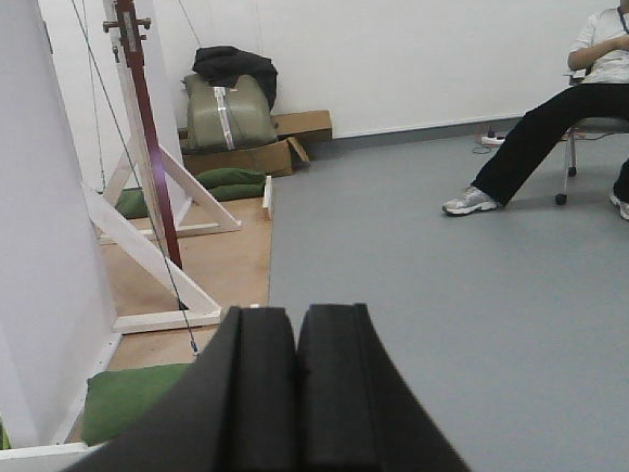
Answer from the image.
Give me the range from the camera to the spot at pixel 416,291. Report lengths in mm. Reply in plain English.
The distance from the camera to the spot at pixel 416,291 is 2040 millimeters.
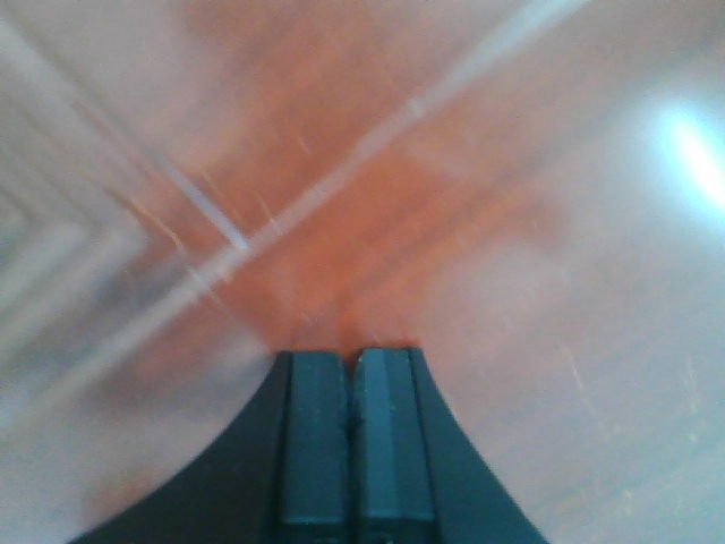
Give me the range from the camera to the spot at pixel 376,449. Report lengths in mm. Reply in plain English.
The distance from the camera to the spot at pixel 376,449 is 84 millimeters.
